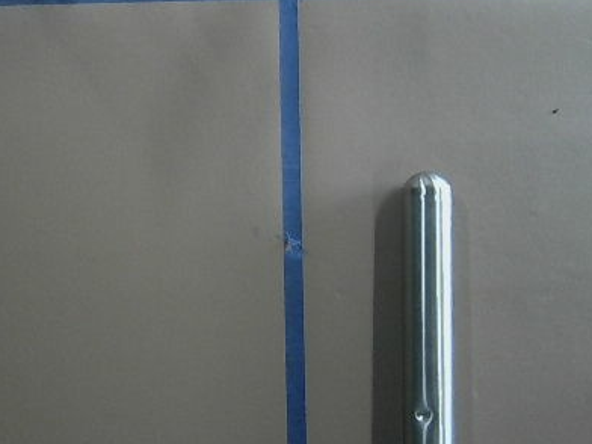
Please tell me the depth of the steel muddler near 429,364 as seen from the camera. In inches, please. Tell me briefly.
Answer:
I'd estimate 14.0 in.
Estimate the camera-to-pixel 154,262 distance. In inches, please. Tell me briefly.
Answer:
It's 14.2 in away.
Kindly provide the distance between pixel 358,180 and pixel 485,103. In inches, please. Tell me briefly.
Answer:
It comes to 3.0 in.
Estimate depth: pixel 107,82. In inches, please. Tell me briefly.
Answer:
Looks like 14.0 in.
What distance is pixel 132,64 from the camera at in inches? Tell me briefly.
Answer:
Roughly 14.0 in.
